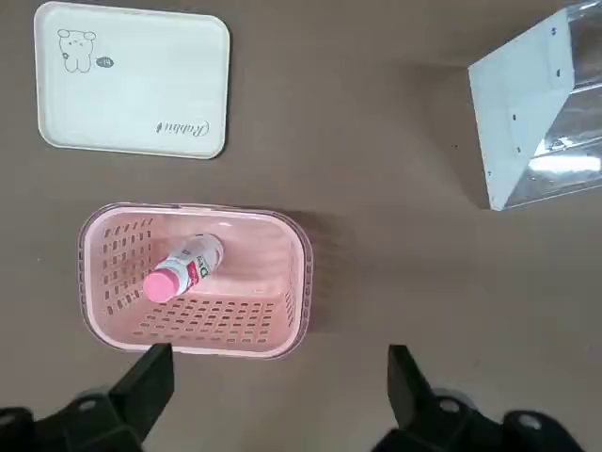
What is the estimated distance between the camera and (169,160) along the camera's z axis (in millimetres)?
613

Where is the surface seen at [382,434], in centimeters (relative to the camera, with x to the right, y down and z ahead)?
(15.3, 38.9, 69.4)

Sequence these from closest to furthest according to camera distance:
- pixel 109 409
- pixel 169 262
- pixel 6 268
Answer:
pixel 109 409
pixel 169 262
pixel 6 268

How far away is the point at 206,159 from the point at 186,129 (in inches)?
2.27

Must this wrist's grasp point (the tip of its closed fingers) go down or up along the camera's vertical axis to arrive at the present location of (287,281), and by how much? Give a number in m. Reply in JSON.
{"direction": "down", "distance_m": 0.037}

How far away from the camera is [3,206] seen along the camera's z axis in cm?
62.7

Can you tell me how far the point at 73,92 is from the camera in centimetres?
59.4

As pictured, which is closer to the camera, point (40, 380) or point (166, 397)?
point (166, 397)

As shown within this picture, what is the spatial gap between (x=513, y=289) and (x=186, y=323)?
56.1 cm

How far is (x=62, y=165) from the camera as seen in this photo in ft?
2.019

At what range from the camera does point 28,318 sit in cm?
66.0

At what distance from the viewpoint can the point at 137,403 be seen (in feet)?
0.363

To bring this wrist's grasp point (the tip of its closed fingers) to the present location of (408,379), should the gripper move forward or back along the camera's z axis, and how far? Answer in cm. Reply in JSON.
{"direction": "back", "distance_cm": 4.5}

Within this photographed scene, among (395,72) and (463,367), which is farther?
(463,367)

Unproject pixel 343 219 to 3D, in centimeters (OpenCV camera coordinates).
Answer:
(7.0, -1.9, 62.8)

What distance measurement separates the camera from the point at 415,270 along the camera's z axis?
2.106ft

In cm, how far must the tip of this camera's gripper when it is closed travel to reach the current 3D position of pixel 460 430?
8.4

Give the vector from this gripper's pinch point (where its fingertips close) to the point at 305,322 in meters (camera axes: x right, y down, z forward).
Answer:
(0.012, 0.068, 0.320)

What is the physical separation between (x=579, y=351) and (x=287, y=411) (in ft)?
1.810

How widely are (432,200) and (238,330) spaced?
383mm

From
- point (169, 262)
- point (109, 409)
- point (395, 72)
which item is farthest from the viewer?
point (395, 72)

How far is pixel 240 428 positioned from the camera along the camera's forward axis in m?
0.694

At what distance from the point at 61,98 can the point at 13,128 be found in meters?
0.099

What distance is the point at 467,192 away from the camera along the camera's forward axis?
620 mm

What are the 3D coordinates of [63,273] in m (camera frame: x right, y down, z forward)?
(-0.427, 0.076, 0.646)

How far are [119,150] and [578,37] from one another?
25.26 inches

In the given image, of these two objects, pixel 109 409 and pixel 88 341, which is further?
pixel 88 341
